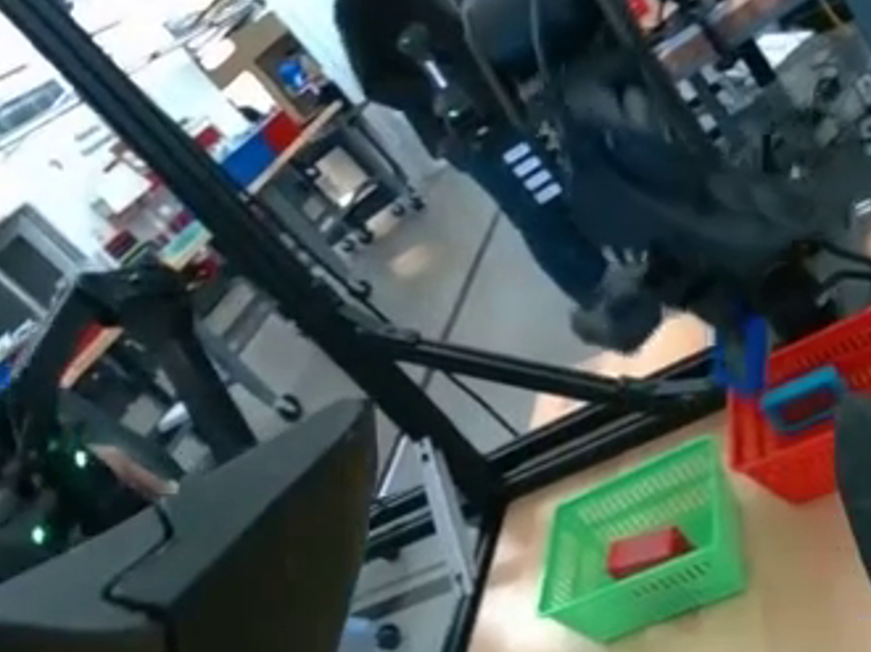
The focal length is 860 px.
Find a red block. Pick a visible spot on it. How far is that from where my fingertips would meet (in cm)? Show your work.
Where the fingertips would meet: pixel (618, 433), depth ~ 10.9 cm
Red block: pixel (640, 553), depth ~ 60.3 cm
Ahead = object depth - fingertip depth = 60.3 - 10.9 = 49.4 cm
Right of the fingertips ~ 6.3 cm
Down from the fingertips ~ 16.8 cm
Total distance = sqrt(ahead**2 + right**2 + down**2) = sqrt(49.4**2 + 6.3**2 + 16.8**2) = 52.6 cm
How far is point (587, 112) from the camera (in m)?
0.437
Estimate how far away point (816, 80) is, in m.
2.737
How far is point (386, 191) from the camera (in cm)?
550.8
